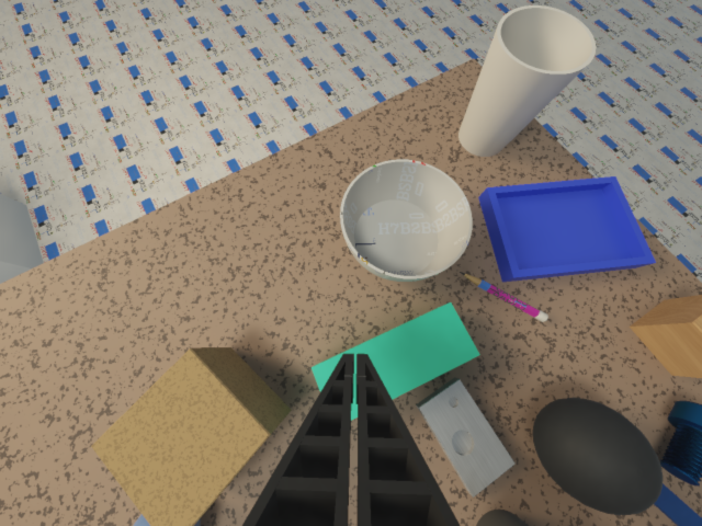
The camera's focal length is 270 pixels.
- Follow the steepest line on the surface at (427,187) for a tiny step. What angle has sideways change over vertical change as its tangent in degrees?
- 13°
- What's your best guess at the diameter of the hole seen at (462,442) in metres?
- 0.02 metres
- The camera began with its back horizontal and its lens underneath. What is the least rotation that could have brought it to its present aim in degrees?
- 17°
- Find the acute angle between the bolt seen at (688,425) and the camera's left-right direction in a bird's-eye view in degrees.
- 48°
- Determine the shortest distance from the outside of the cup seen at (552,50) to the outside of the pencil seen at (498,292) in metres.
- 0.14 metres
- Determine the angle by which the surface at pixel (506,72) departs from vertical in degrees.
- 6°
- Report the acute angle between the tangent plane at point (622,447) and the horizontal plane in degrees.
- 23°
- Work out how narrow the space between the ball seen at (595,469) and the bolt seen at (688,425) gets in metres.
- 0.04 metres
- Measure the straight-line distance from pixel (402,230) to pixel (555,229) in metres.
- 0.15 metres
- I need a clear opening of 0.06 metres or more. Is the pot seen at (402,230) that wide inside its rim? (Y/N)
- Y
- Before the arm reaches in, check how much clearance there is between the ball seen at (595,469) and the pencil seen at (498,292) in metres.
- 0.06 metres
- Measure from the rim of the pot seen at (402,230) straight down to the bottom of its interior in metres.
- 0.05 metres
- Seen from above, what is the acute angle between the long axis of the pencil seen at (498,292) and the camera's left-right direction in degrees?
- 31°
